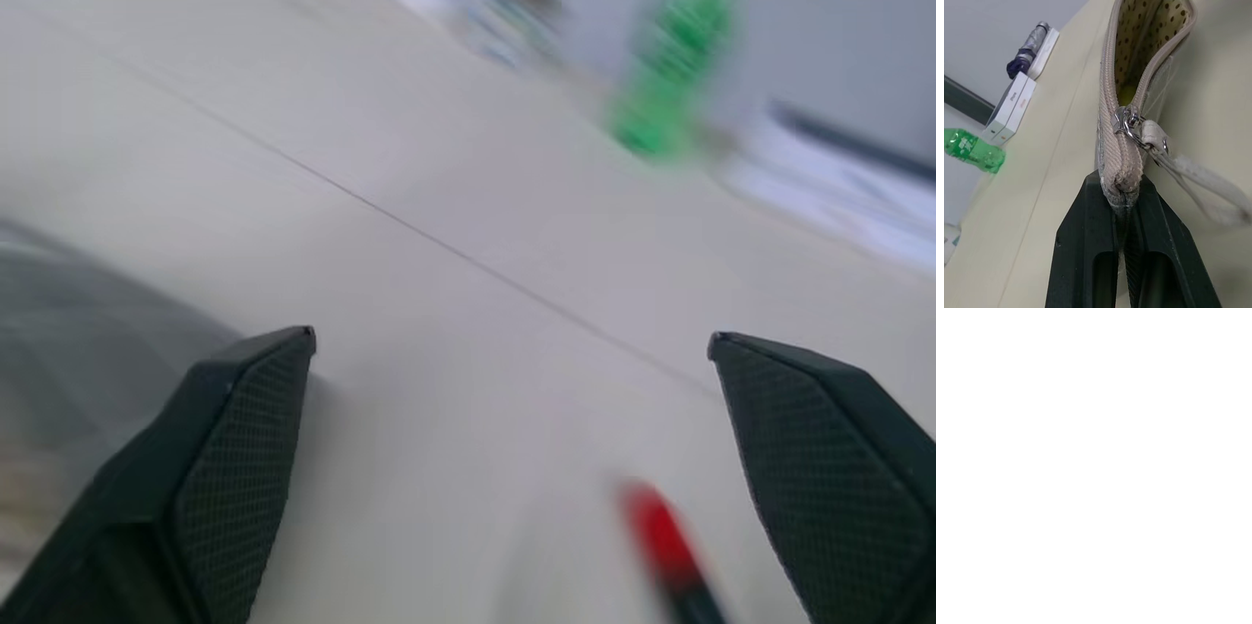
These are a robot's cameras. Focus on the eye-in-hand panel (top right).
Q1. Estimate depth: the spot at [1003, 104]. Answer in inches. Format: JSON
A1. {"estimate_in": 22.1}

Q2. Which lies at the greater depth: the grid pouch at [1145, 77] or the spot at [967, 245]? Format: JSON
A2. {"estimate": "spot at [967, 245]"}

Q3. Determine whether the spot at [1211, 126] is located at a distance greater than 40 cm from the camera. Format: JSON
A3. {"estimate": false}

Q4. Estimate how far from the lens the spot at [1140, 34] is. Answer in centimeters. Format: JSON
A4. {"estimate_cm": 16.7}

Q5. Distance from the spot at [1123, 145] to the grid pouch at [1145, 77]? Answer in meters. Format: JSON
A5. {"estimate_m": 0.039}

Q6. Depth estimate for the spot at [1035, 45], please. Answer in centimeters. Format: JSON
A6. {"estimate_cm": 68.0}

